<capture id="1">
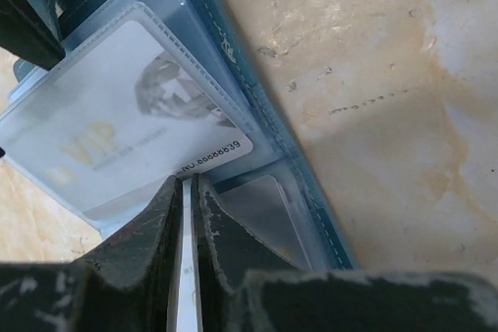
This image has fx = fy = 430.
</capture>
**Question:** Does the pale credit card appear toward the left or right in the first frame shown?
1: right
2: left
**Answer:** 2

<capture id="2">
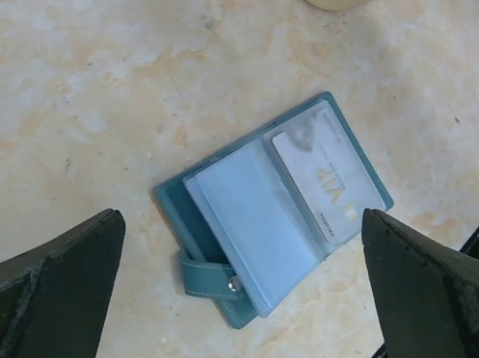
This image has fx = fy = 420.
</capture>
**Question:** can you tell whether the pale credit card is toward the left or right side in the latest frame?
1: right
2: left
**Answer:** 1

